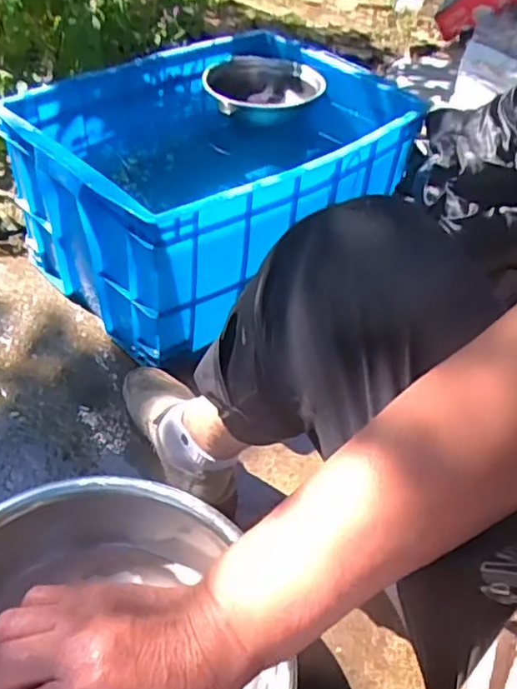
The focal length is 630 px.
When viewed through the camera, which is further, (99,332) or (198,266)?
(99,332)

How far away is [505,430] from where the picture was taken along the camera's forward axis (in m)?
0.33

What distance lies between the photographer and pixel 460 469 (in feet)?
1.09

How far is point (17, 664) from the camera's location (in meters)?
0.31

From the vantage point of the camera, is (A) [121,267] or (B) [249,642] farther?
(A) [121,267]

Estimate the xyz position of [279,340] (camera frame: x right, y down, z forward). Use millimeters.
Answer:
(17, -3, 511)

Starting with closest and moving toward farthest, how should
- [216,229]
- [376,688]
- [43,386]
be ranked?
[376,688], [216,229], [43,386]

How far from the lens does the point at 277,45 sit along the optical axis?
4.185 ft

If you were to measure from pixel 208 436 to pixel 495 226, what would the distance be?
0.53 meters

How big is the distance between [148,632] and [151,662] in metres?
0.01

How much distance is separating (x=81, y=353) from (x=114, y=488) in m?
0.39

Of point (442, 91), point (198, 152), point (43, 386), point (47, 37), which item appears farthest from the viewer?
point (442, 91)

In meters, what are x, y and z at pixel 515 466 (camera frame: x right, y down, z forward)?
(0.136, 0.064, 0.335)

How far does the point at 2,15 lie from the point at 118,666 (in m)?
1.33

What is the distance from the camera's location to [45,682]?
1.005 ft

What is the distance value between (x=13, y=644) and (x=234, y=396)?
1.131 feet

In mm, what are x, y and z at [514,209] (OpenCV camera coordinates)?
(371, -196, 932)

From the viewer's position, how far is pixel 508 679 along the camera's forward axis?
0.31m

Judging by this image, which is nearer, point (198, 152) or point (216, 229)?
point (216, 229)

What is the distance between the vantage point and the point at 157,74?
1.21 meters

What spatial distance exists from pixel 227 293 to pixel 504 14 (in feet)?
4.51

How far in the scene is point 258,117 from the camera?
3.753 ft

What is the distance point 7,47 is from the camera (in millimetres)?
1211
